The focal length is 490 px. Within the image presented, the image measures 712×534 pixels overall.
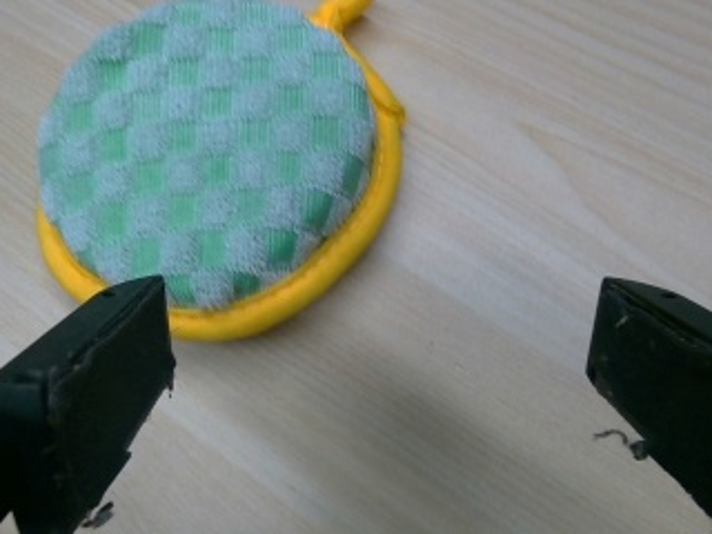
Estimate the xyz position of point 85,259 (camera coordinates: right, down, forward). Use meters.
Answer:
(-0.078, -0.002, 0.136)

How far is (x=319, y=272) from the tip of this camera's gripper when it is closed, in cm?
3.4

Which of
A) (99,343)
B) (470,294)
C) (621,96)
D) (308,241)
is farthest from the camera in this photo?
(621,96)

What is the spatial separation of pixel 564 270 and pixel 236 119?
0.379ft

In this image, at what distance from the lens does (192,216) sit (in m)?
0.14

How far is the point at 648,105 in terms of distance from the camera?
18.0 cm

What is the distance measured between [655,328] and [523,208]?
0.322 ft

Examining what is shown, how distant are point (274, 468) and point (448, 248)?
90 millimetres

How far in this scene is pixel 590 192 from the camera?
0.17 metres

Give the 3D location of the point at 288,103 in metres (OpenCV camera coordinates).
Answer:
(-0.021, -0.050, 0.146)

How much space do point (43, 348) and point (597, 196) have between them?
0.17 metres

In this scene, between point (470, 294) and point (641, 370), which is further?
point (470, 294)

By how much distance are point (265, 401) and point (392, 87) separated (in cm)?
12.2

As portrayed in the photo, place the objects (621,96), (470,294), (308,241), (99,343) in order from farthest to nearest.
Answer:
(621,96) → (470,294) → (308,241) → (99,343)

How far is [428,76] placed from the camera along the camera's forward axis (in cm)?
18.5

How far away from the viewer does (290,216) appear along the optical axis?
0.443 ft

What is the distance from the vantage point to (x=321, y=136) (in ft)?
0.47

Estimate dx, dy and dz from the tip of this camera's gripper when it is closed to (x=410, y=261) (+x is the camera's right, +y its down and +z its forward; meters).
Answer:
(0.014, -0.008, 0.051)

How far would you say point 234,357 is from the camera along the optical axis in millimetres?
155

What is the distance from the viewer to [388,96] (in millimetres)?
166

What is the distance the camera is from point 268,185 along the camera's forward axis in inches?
5.40

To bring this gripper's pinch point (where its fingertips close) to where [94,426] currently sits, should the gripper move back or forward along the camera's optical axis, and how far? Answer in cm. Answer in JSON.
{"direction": "back", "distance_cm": 4.7}

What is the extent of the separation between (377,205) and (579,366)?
81mm

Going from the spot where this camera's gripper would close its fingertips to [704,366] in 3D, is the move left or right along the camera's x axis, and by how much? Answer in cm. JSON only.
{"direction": "right", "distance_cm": 4.3}

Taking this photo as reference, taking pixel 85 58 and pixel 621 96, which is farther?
pixel 621 96

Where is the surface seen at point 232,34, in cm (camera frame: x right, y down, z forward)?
(-3.9, -7.4, 15.2)
